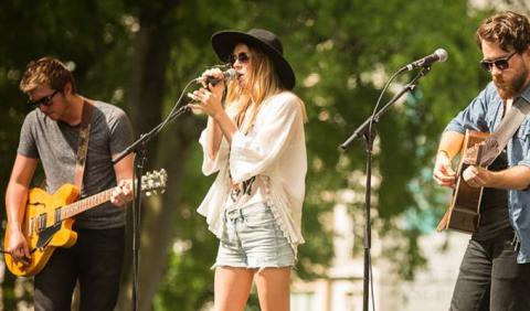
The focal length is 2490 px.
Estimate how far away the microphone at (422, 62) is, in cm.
1361.2
